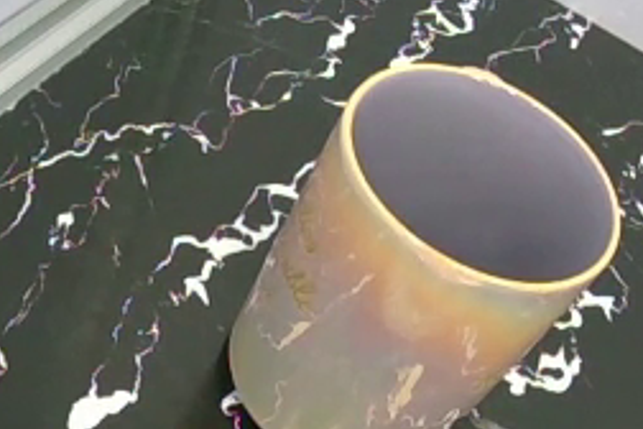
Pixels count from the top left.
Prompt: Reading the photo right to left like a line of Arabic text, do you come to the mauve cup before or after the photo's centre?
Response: before

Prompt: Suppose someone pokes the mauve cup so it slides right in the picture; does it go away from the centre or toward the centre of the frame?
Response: away from the centre

